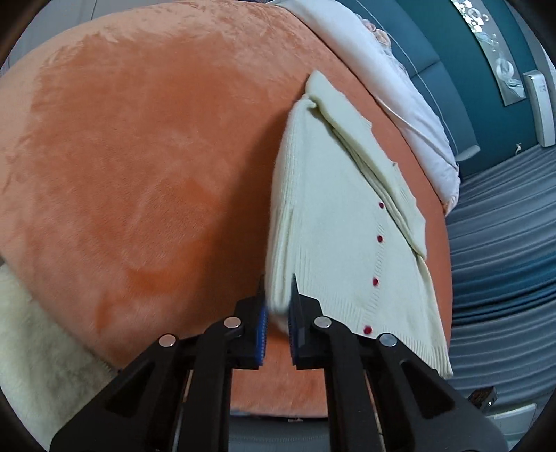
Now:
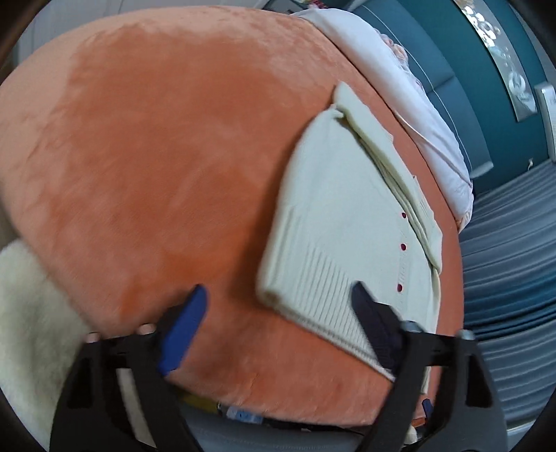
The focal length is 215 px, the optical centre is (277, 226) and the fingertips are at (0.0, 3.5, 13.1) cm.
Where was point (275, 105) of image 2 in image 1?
[237, 103]
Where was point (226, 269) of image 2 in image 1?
[185, 281]
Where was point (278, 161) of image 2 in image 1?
[238, 165]
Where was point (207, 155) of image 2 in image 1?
[163, 168]
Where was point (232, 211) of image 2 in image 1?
[189, 223]
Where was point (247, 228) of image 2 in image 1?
[205, 239]
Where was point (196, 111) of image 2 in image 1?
[152, 123]
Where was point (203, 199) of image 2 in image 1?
[159, 214]
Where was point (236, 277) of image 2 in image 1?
[197, 288]
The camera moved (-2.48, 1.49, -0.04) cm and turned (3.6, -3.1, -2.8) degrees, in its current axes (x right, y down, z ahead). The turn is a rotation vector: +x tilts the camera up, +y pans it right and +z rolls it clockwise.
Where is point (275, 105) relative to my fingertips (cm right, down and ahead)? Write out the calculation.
In image 1: (237, 103)
Lens distortion: too large to triangulate
Estimated depth ≈ 22.6 cm
Right of the camera ≈ -0.3 cm
Down from the camera ≈ -14.4 cm
Offset = (right, down, depth) − fingertips = (-0.3, -14.4, 22.6) − (0.0, 3.5, 13.1) = (-0.3, -17.9, 9.5) cm
If I closed now, would that point be between the fingertips? no
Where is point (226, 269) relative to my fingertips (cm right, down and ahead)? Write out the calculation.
In image 1: (185, 281)
Lens distortion: too large to triangulate
Estimated depth ≈ 13.8 cm
Right of the camera ≈ -3.5 cm
Down from the camera ≈ 2.9 cm
Offset = (right, down, depth) − fingertips = (-3.5, 2.9, 13.8) − (0.0, 3.5, 13.1) = (-3.5, -0.6, 0.7) cm
If I closed now, would that point be between the fingertips? maybe
